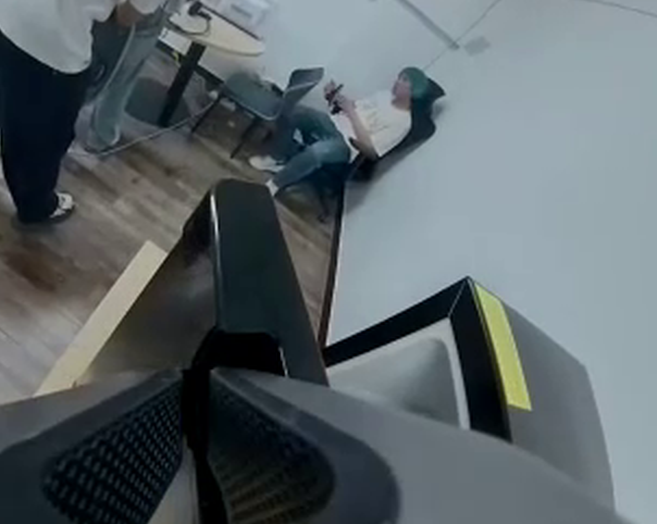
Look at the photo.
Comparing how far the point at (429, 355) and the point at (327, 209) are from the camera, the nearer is the point at (429, 355).
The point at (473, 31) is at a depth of 205 centimeters.
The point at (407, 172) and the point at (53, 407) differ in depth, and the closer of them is the point at (53, 407).
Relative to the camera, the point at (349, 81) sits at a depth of 241 centimeters.
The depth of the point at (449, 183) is 177 centimeters.
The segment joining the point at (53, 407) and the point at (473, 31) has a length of 279 centimeters.
